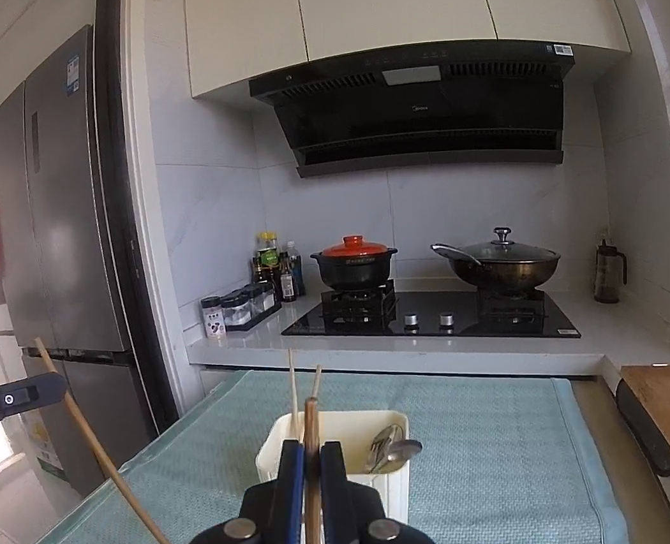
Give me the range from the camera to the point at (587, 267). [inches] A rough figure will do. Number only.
46
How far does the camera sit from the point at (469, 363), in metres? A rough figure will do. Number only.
0.78
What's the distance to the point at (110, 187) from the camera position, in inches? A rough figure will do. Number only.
35
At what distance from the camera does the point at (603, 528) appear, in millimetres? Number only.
315
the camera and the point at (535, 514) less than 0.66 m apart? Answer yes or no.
yes
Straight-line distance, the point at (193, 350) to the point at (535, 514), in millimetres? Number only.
909
